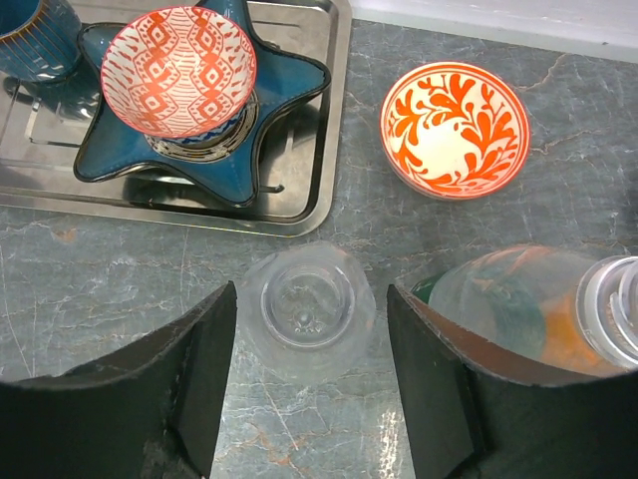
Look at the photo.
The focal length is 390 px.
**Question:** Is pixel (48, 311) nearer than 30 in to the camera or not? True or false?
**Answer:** True

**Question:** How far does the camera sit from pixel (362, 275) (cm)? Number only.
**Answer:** 32.6

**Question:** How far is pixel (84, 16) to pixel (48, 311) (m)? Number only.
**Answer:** 0.287

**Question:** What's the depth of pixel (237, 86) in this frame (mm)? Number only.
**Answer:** 321

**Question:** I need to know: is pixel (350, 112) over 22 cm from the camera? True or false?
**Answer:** True

